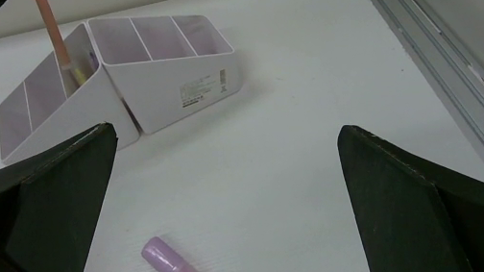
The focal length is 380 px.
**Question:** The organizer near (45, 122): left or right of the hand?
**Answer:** Left.

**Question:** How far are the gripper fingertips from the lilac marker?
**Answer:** About 10 inches.

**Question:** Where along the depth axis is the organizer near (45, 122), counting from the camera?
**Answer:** About 16 inches.

